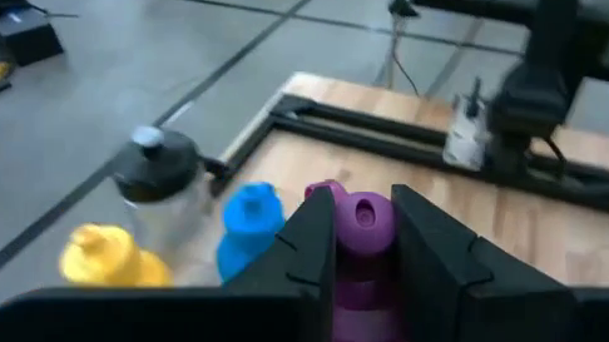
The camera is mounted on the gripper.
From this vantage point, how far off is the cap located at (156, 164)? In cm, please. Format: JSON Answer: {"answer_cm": 31.1}
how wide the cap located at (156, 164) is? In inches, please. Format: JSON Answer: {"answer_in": 2.6}
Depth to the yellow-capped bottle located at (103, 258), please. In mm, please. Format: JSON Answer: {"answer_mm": 275}
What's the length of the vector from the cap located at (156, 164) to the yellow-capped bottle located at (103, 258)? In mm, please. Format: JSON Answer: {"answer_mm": 74}
